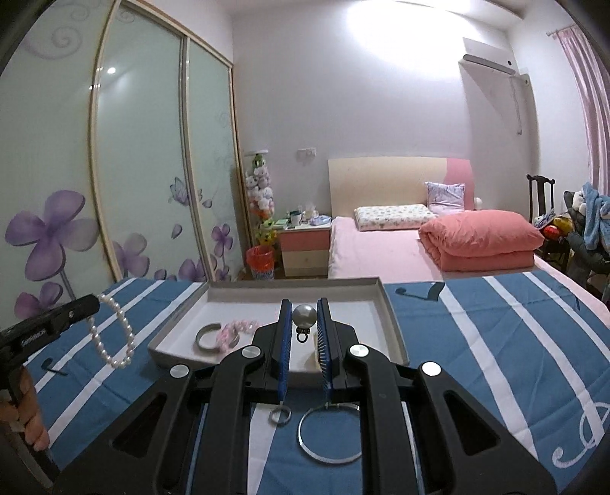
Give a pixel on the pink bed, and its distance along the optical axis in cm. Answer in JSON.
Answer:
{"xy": [381, 248], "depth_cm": 142.4}

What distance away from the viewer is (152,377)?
231 mm

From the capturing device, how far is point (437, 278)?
1.00 m

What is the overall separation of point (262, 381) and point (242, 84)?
2640mm

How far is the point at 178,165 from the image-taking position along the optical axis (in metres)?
1.34

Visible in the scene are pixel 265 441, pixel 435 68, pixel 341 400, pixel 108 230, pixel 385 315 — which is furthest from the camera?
pixel 435 68

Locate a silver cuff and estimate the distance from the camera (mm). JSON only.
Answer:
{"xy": [208, 337], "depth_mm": 317}

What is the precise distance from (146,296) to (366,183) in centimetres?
198.5

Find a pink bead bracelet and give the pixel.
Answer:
(233, 331)

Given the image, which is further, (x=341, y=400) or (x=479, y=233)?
(x=479, y=233)

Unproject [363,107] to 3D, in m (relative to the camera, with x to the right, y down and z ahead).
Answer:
(0.553, -1.314, 1.893)

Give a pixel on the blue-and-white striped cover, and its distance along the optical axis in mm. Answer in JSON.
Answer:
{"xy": [476, 343], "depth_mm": 235}

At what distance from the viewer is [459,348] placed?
0.778 ft

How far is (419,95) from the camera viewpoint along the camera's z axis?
174.9cm

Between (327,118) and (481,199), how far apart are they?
1794 mm

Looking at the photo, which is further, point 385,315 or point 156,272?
point 156,272

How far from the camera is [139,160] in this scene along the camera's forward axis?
0.98 metres

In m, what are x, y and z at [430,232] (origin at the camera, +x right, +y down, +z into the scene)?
(0.751, -0.089, 1.264)

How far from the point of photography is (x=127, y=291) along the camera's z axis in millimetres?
483

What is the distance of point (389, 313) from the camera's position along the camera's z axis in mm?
309

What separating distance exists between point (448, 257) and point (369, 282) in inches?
34.35

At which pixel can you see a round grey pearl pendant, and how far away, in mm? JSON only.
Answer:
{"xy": [303, 317], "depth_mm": 115}

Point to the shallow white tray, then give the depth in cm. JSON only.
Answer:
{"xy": [392, 328], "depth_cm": 28.4}
